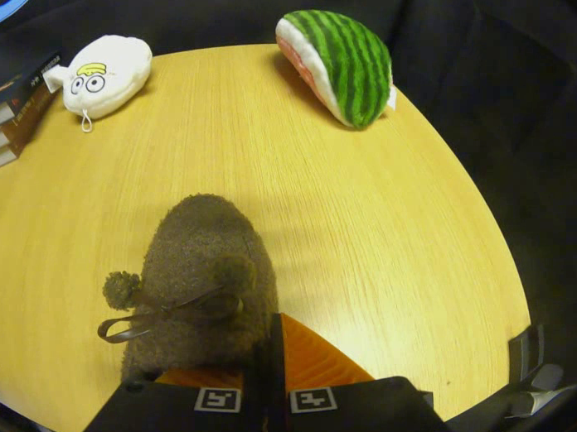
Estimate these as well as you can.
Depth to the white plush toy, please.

28.7 centimeters

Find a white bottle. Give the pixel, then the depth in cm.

I can't spot any white bottle.

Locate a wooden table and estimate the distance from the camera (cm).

(393, 232), 26.3 centimeters

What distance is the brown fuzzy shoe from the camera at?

12.9 centimeters

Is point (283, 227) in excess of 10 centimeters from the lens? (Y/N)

Y

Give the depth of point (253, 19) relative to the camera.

54.1 centimeters

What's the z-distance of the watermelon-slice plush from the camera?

28.7 centimeters

